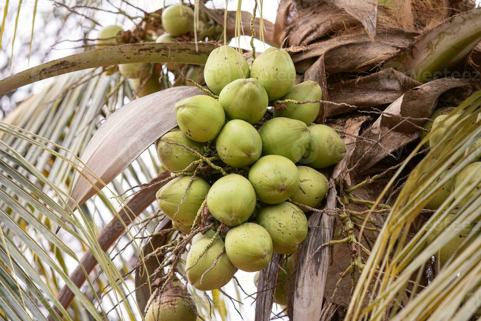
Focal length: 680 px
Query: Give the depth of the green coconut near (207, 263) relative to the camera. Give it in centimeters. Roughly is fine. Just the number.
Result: 218
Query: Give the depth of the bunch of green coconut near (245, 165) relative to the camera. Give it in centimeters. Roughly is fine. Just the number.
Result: 225
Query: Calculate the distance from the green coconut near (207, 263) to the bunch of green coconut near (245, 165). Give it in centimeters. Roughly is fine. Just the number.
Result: 35
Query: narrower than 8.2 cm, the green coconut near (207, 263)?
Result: No
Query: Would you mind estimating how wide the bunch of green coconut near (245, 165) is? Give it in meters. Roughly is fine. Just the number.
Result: 0.58
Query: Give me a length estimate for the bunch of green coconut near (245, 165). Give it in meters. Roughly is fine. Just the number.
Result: 0.81
